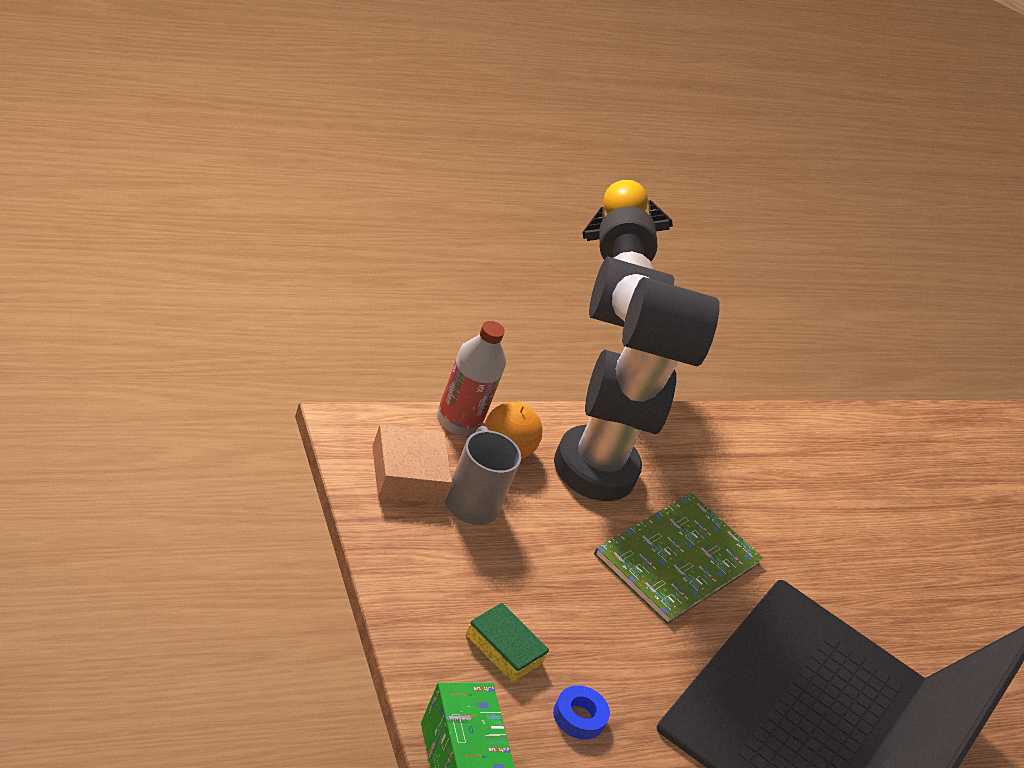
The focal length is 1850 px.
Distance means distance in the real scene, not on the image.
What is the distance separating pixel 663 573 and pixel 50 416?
1232mm

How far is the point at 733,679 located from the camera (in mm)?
2278

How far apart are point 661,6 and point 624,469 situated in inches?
100.20

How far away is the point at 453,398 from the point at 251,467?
816mm

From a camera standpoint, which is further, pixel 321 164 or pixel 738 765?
pixel 321 164

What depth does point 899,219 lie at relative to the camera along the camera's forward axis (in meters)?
4.340

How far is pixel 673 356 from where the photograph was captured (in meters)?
2.258

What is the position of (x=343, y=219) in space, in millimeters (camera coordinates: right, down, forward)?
(-340, -332, 3729)

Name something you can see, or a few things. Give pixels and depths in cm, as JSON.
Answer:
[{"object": "box", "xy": [411, 464], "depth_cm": 234.5}, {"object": "bottle", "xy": [473, 381], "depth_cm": 240.9}]

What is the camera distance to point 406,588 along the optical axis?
2.248 meters

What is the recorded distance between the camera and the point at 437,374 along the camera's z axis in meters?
3.470

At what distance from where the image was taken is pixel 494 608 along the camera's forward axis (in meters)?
2.228

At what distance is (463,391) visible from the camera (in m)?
2.424

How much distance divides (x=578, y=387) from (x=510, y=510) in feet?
3.876

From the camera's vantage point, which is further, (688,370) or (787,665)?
(688,370)

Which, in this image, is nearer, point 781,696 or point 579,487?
point 781,696

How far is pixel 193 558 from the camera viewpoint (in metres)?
2.975

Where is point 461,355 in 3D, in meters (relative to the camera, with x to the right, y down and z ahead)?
(-0.066, -0.037, 2.408)
